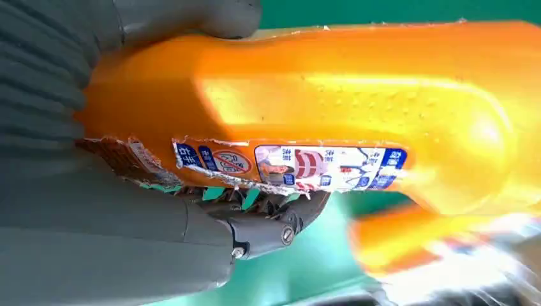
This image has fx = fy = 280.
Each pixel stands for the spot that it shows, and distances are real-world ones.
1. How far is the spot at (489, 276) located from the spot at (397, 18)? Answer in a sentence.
The distance from the spot at (489, 276) to the spot at (397, 18) is 27.7 inches.
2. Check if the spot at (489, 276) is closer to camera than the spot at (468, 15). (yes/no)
No.
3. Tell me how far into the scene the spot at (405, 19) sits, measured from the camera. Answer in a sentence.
Relative to the camera, the spot at (405, 19) sits at a depth of 6.8 inches.
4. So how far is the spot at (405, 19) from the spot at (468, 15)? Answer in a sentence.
The direct distance between the spot at (405, 19) and the spot at (468, 15) works out to 1.7 inches.
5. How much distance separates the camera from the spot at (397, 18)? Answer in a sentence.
In this image, the depth of the spot at (397, 18) is roughly 6.8 inches.
